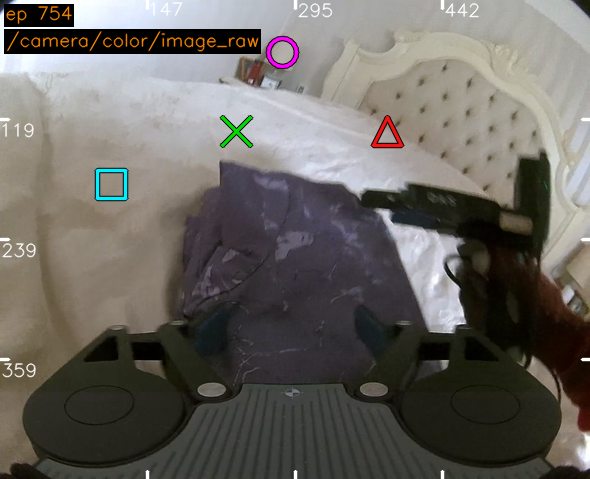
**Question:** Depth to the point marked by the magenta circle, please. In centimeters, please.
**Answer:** Roughly 136.6 centimetres from the viewpoint.

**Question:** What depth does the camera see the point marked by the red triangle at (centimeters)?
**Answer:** Roughly 118.2 centimetres from the viewpoint.

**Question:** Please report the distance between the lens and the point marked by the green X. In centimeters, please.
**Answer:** It's 47.4 centimetres away.

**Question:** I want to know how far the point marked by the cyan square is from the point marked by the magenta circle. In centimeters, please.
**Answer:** Close to 160.2 centimetres.

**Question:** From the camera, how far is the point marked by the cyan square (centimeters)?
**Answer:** The camera is 22.7 centimetres from the point marked by the cyan square.

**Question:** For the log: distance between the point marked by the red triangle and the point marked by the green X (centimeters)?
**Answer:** Approximately 96.7 centimetres.

